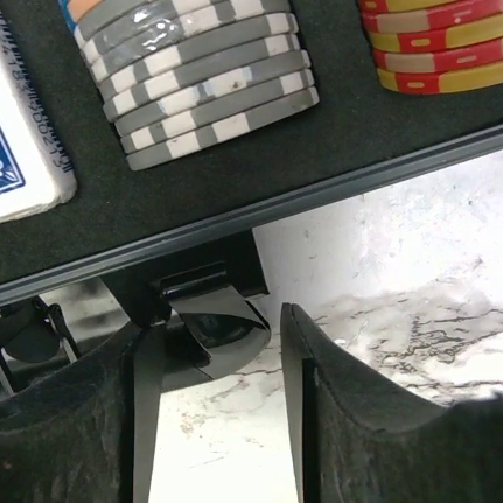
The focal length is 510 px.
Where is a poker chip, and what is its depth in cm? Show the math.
Position in the image: (183, 30)
Edge pixels: (89, 71), (289, 2)
Span in pixels = √((289 − 89)² + (71 − 2)²) = 212 px
Actual span ≈ 3.7 cm
Depth = focal length × actual span ÷ span in pixels = 510 × 3.7 ÷ 212 = 8.9 cm
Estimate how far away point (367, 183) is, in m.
0.099
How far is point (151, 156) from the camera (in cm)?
9.0
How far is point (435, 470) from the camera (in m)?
0.039
